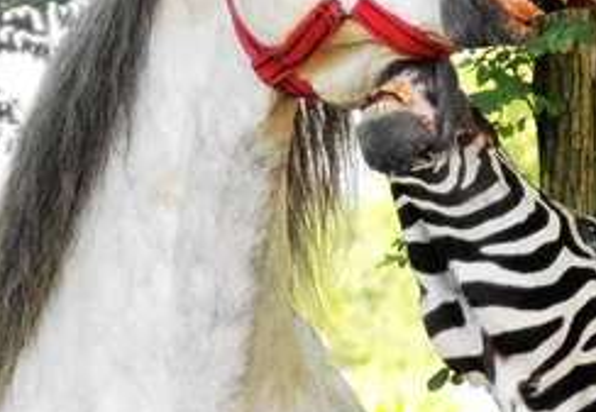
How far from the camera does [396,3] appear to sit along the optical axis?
3070 millimetres

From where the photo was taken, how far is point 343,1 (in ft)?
10.2

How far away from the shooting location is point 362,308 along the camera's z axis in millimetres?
40404

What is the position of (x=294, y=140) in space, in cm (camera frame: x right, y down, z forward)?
(-1, -13, 360)

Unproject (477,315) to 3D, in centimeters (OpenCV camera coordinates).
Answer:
(32, 20, 335)

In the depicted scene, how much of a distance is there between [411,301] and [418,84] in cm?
3420

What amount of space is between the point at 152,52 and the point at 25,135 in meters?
0.33

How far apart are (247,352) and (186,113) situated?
1.43 feet

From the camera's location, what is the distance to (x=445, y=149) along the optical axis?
3.25m

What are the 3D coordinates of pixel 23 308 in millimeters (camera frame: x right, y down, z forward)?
(-503, 188, 3455)

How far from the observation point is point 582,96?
4351 mm

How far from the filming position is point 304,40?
314cm

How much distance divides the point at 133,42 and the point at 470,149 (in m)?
0.64

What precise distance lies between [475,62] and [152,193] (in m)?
1.22

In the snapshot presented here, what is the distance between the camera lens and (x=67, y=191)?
11.2 ft

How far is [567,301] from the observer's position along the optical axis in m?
3.33

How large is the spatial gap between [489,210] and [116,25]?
0.75 meters

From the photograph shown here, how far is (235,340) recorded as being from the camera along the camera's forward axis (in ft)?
10.8
